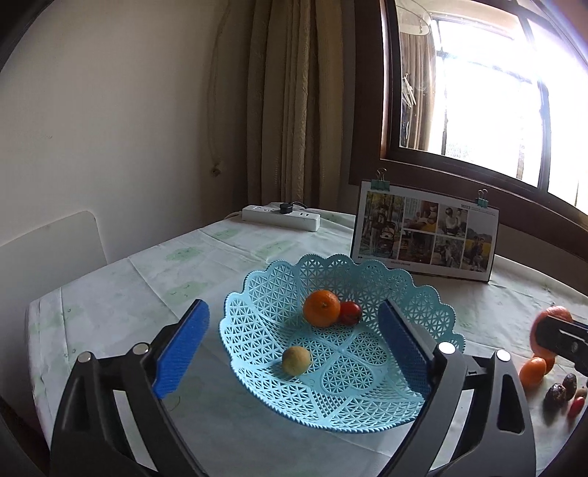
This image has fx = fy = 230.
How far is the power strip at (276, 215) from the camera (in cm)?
55.6
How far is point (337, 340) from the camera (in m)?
0.214
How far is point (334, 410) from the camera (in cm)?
13.0
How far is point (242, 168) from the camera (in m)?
0.869
